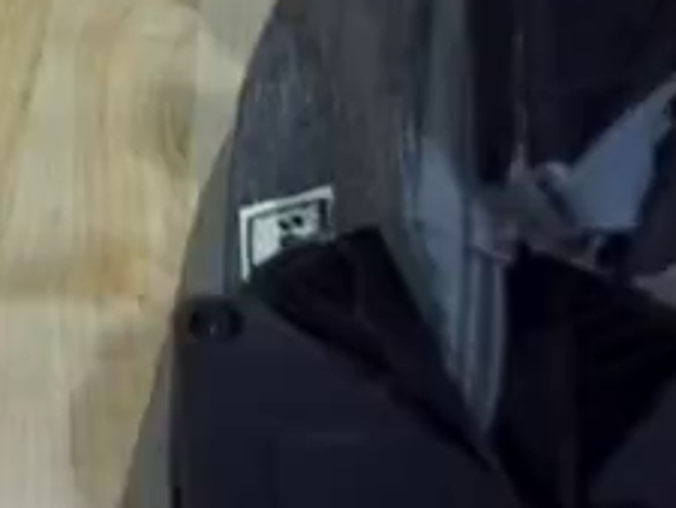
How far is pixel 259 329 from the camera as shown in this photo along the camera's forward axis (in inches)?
6.23

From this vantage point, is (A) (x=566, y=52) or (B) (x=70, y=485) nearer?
(A) (x=566, y=52)

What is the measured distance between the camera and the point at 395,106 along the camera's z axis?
0.186m

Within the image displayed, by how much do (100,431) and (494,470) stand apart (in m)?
0.117

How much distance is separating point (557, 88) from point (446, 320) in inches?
1.55

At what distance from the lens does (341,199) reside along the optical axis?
7.47 inches

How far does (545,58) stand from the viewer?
6.20 inches

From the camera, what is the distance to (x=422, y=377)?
0.164 metres

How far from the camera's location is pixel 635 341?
0.580 ft

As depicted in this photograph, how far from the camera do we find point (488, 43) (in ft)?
0.627

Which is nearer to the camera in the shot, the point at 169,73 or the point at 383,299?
the point at 383,299

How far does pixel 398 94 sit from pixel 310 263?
3.3 cm

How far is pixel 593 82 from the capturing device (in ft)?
0.522

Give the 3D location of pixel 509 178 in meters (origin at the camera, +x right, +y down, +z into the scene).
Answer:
(0.026, -0.012, 0.178)

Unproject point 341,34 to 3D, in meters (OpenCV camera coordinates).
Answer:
(0.000, -0.041, 0.203)

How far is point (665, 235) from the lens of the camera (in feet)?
0.535

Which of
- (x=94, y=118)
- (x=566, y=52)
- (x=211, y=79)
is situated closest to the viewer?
(x=566, y=52)

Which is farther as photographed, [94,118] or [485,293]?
[94,118]

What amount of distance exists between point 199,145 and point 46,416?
0.094 metres

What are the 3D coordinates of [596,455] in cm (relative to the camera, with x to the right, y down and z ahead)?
(3.3, 2.6, 15.6)

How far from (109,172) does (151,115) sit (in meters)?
0.026

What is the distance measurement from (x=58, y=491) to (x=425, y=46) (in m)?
0.119

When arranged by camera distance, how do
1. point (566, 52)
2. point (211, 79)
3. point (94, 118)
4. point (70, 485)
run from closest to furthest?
point (566, 52), point (70, 485), point (94, 118), point (211, 79)
